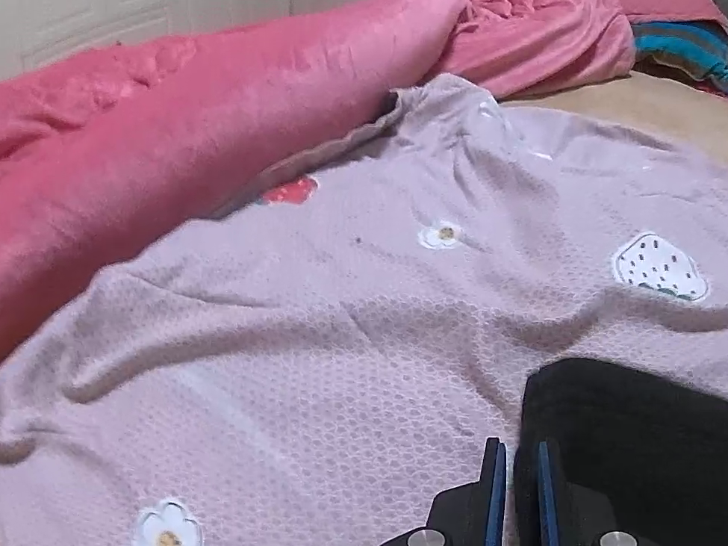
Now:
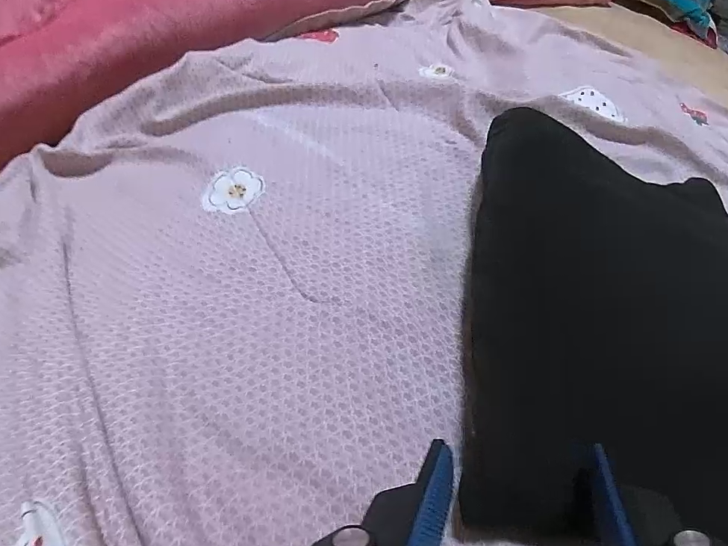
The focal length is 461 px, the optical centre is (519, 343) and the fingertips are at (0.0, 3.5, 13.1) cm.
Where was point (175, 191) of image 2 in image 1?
[103, 529]
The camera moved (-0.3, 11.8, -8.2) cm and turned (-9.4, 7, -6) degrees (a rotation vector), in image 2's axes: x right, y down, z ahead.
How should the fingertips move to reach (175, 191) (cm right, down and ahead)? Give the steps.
In image 1: (103, 529)
Lens distortion: too large to triangulate
Depth by eye ≈ 18.2 cm
Right of the camera ≈ -18.1 cm
Down from the camera ≈ -8.0 cm
From the fingertips = (right, down, depth) - fingertips = (-18.1, -8.0, 18.2) - (0.0, 3.5, 13.1) = (-18.1, -11.5, 5.1) cm
Would closing now pinch that exact spot? no
